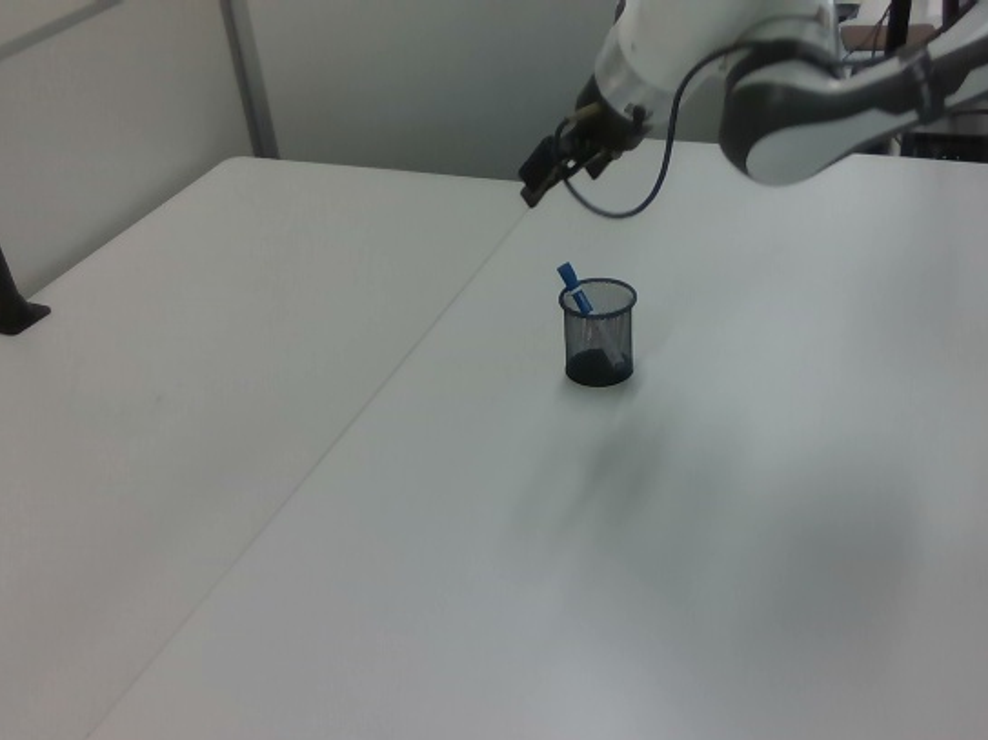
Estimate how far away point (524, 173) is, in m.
1.075
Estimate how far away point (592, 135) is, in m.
1.031
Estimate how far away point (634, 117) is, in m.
0.986
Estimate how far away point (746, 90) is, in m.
0.893
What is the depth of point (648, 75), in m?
0.940
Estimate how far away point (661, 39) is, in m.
0.906
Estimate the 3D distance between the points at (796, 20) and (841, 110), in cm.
9.6
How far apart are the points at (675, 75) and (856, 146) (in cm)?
16.2
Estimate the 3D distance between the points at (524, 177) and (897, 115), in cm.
35.9
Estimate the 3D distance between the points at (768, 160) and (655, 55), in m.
0.133
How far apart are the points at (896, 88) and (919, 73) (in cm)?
1.9
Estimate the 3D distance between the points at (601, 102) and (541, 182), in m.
0.099
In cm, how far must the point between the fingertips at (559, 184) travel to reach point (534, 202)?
5.0
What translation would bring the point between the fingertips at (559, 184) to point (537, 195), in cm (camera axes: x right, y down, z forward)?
-2.3, 2.1, -4.3
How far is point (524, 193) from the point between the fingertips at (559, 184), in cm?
5.5
